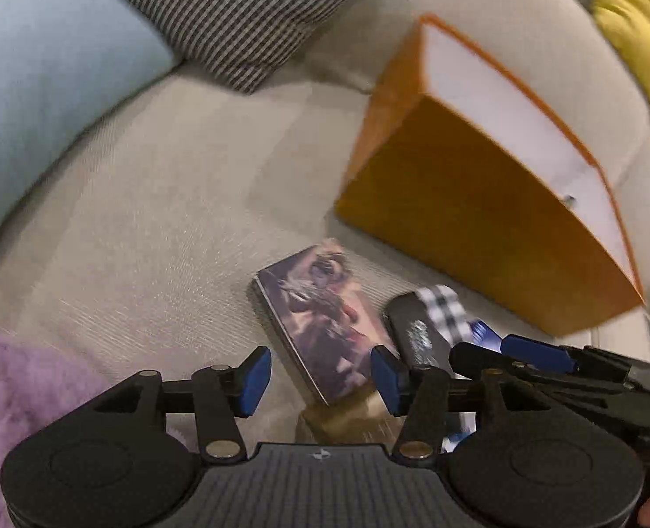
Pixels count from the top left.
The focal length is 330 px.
In camera coordinates, the spot at (203, 229) has a depth of 197 millimetres.
For the spot at (323, 191) versus the spot at (394, 183), closer to the camera is the spot at (394, 183).
Of the spot at (227, 525) and the spot at (505, 133), the one nearer the lens is the spot at (227, 525).
The distance between the camera and the spot at (585, 278) comes out to 188 millimetres.
The estimated depth of the spot at (241, 178) from the camera is 219 millimetres.
The distance separating the spot at (585, 278) and the spot at (394, 183) is roughly 168 millimetres.
